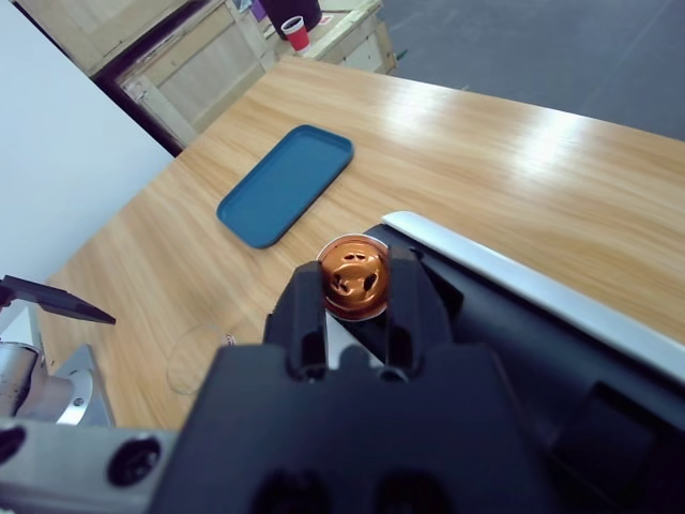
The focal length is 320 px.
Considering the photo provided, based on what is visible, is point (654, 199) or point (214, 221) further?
point (214, 221)

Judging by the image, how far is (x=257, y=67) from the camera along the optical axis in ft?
3.168

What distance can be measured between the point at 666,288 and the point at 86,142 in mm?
949

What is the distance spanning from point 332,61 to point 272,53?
22.4 centimetres

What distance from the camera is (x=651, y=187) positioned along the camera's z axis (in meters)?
0.324

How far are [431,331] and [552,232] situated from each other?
33.7cm

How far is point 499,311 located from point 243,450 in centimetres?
9.4

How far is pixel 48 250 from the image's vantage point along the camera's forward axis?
67.5 centimetres

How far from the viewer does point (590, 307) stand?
0.357 ft

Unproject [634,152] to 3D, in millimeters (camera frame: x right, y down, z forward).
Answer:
(315, -133, 348)

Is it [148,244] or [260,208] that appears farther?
[148,244]

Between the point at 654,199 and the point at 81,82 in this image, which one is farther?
the point at 81,82

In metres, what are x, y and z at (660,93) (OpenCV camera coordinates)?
(1.221, -0.704, 1.199)

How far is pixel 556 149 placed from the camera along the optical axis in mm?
387

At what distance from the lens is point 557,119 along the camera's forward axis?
40.6 cm

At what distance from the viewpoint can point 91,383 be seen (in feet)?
1.480

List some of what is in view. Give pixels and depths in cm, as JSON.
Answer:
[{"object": "orange capsule", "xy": [355, 275], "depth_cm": 11.3}]

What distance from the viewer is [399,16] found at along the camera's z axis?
87.20 inches
